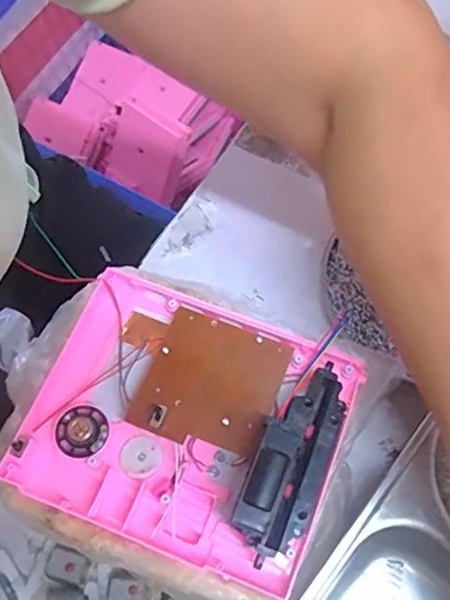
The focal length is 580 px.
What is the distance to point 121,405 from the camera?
0.329 m

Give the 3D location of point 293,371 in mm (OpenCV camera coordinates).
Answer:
(40, 42, 331)

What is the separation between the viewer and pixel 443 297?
8.66 inches

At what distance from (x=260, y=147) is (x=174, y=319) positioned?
166 mm

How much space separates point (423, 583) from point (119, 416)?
192mm

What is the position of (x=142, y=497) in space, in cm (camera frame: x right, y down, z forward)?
(-4.3, 10.6, 30.8)

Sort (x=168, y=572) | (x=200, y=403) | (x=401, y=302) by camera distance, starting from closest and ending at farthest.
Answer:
(x=401, y=302)
(x=168, y=572)
(x=200, y=403)

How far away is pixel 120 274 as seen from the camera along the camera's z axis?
1.153 feet

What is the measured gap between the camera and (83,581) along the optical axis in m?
0.310

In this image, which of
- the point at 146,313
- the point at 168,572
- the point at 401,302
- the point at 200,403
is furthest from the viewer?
the point at 146,313

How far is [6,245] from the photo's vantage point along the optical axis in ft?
1.053

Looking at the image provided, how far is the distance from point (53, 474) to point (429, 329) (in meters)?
0.208

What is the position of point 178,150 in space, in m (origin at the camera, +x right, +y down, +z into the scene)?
(-0.067, -0.220, 0.875)

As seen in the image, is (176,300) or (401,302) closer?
(401,302)

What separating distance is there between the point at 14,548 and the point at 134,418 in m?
0.104

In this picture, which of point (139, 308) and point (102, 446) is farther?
point (139, 308)

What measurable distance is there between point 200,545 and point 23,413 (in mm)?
120

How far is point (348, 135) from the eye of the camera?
23.5 centimetres

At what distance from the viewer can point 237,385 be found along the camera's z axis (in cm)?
32.4

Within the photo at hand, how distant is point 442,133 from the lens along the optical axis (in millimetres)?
220

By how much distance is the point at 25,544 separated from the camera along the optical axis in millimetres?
334

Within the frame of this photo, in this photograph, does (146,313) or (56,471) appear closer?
(56,471)
